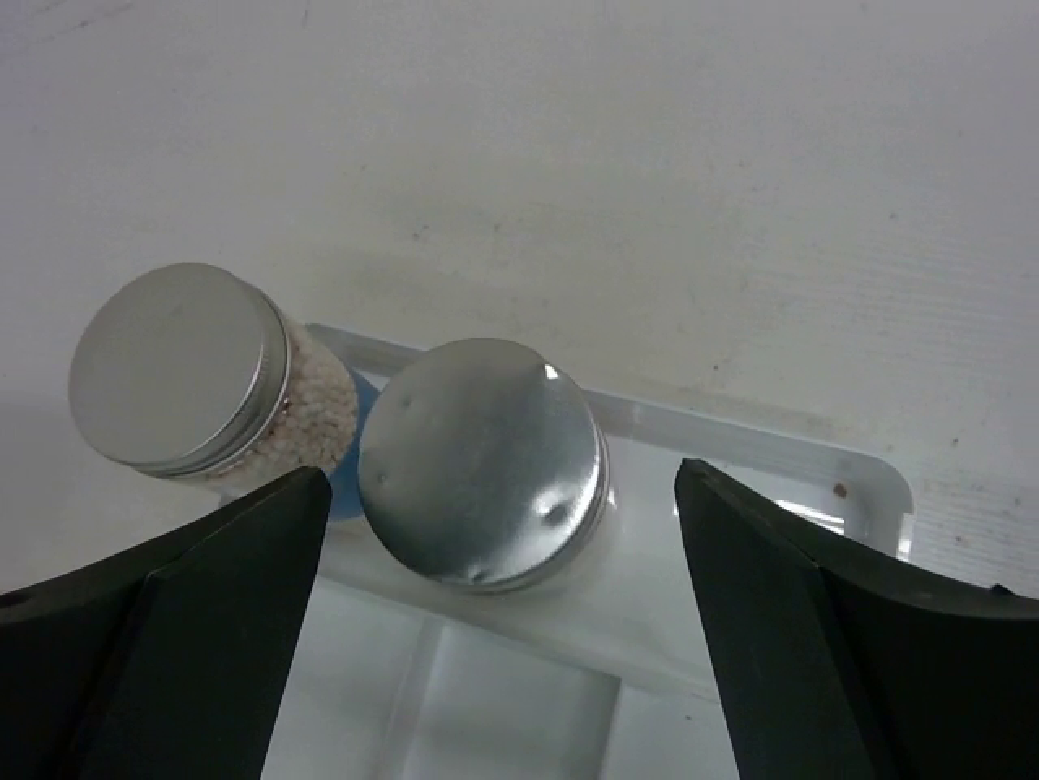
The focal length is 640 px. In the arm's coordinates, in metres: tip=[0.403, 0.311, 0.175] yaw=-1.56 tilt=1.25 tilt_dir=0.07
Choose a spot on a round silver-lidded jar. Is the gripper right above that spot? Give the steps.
Round silver-lidded jar: pixel (484, 470)
Spot straight below the gripper: (500, 478)
Error right in the picture ≈ -0.002 m
Error up in the picture ≈ 0.000 m
Picture right, in the arm's axes = (cos(yaw), sin(yaw)) = (cos(-1.56), sin(-1.56)) = (0.011, -1.000)
Picture up, in the arm's axes = (-sin(yaw), cos(yaw)) = (1.000, 0.011)
Move = error right × picture right + error up × picture up = -0.002 × (0.011, -1.000) + 0.000 × (1.000, 0.011) = (0.000, 0.002) m
Target = tip + move = (0.403, 0.311) + (0.000, 0.002) = (0.403, 0.313) m
Distance to move = √(0.000² + 0.002²) = 0.002 m
Lined up (within 0.02 m)? 0.002 < 0.02, so yes
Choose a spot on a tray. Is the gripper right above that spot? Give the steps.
Tray: pixel (625, 624)
Spot straight below the gripper: (500, 478)
Error right in the picture ≈ 0.022 m
Error up in the picture ≈ -0.028 m
Picture right, in the arm's axes = (cos(yaw), sin(yaw)) = (cos(-1.56), sin(-1.56)) = (0.011, -1.000)
Picture up, in the arm's axes = (-sin(yaw), cos(yaw)) = (1.000, 0.011)
Move = error right × picture right + error up × picture up = 0.022 × (0.011, -1.000) + (-0.028) × (1.000, 0.011) = (-0.028, -0.022) m
Target = tip + move = (0.403, 0.311) + (-0.028, -0.022) = (0.375, 0.289) m
Distance to move = √((-0.028)² + (-0.022)²) = 0.036 m
Lined up (within 0.02 m)? 0.036 ≥ 0.02, so no
